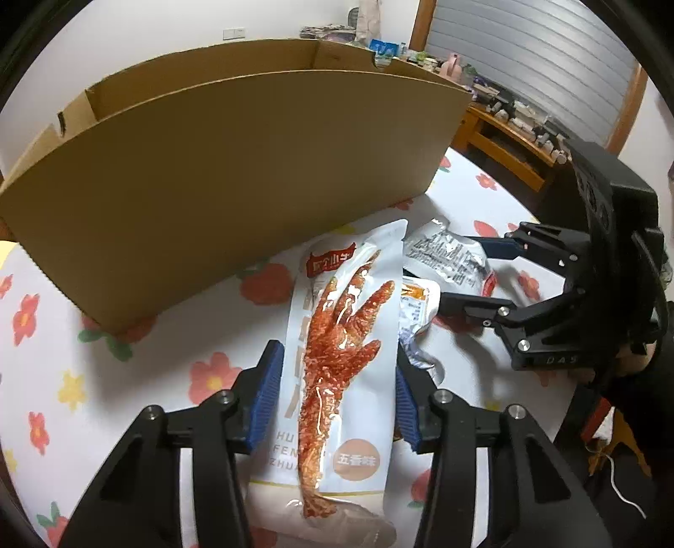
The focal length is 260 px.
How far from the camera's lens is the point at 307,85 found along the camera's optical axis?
0.085 metres

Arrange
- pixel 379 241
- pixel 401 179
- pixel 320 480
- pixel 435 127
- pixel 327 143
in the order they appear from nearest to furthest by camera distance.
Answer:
pixel 320 480
pixel 327 143
pixel 379 241
pixel 435 127
pixel 401 179

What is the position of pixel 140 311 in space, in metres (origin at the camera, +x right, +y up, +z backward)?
(-0.118, -0.019, -0.123)

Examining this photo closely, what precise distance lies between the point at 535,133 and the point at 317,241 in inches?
57.09

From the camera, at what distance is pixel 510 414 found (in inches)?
2.39

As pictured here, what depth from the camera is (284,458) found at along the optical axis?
0.293 ft

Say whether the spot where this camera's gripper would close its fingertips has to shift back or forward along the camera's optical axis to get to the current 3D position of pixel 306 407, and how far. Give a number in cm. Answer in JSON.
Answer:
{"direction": "back", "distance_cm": 3.2}

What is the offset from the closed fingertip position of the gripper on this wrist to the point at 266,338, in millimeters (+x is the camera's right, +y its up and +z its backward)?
(-39, 1, -13)

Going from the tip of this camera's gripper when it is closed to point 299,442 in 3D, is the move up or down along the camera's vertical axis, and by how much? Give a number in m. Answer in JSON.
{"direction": "down", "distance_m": 0.031}

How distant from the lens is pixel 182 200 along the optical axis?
0.094m

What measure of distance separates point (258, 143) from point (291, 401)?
0.114 m

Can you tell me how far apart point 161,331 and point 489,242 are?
250mm

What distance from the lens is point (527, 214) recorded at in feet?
0.923

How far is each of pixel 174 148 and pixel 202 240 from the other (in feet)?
0.184

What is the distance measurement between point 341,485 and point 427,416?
0.044 m

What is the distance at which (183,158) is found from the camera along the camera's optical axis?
0.261 feet

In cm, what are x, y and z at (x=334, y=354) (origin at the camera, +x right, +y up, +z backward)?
(0.0, -3.3, -11.3)

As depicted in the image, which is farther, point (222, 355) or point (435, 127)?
point (435, 127)

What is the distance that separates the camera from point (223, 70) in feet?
0.682

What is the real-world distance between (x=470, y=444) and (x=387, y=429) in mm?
41

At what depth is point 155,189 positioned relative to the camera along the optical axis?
8.1cm

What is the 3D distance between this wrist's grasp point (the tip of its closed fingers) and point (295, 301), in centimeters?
3.8

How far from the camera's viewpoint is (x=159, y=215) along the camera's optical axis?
0.091 meters

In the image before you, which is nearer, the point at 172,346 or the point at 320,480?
the point at 320,480

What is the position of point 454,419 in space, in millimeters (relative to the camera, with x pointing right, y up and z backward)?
(36, -42, -64)

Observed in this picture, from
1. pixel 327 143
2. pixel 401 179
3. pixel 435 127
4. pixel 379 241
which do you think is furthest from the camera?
pixel 401 179
